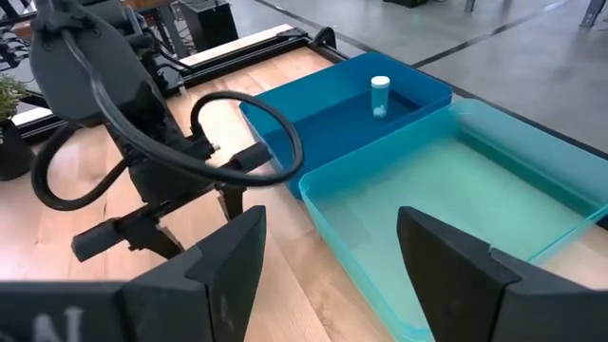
**Question:** If one sentence says the teal bin located at [469, 166] is not left of centre and another says the teal bin located at [469, 166] is not right of centre, which sentence is wrong, the second or the first?
**Answer:** The second

**Question:** If a vertical line through the gripper splits the frame and I delete the piece lacking the white cap located at [381, 81], is it the right or left piece that gets deleted?
**Answer:** Left

